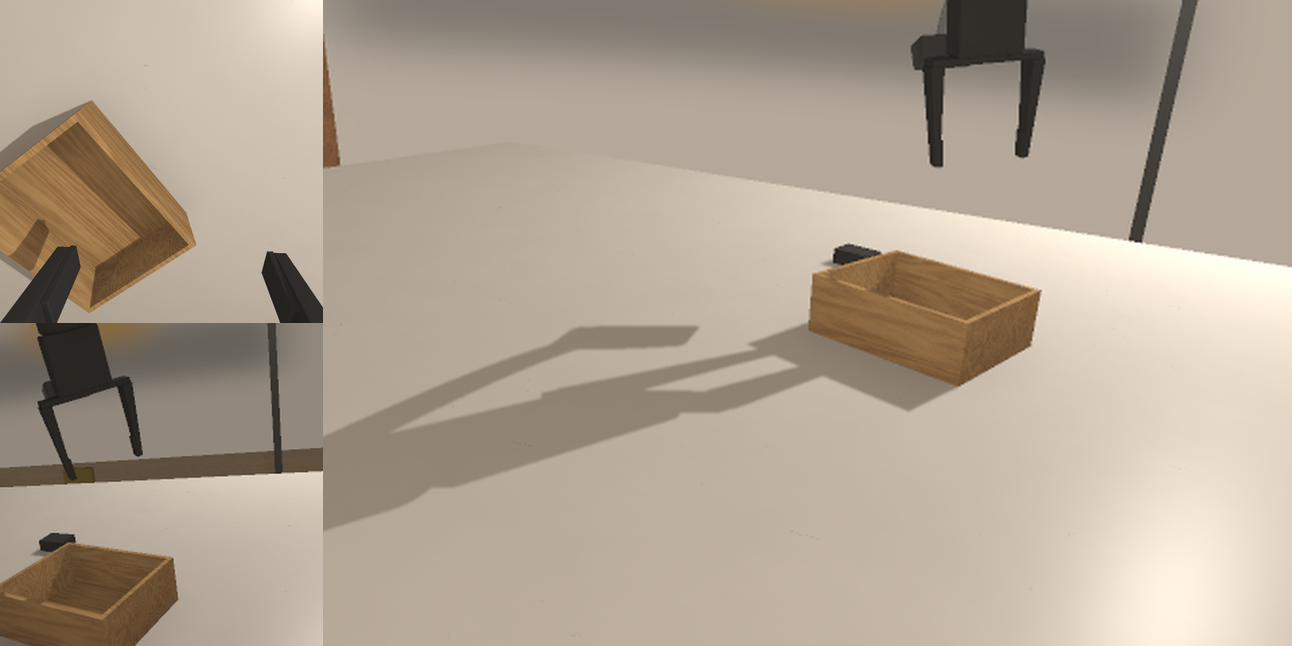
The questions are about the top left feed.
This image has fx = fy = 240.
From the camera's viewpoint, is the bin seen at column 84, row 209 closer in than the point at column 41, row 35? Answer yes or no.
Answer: No.
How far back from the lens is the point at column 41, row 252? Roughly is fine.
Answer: 22 cm.
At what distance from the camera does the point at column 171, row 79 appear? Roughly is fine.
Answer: 21 cm.
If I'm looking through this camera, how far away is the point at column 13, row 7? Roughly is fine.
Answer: 18 cm.
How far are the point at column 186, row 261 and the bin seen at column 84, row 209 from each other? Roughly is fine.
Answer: 14 cm.
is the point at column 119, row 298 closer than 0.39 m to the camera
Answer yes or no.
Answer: Yes.
